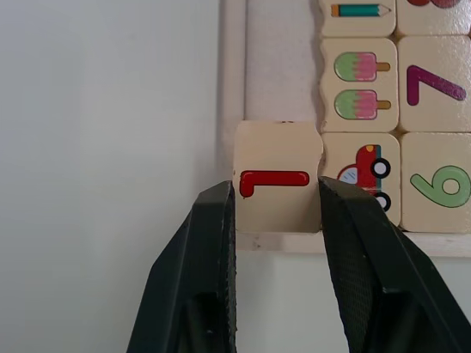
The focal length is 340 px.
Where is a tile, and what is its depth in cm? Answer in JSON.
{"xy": [440, 162], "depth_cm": 12.0}
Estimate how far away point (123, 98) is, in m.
0.131
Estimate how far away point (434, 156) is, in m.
0.121
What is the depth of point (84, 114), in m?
0.131
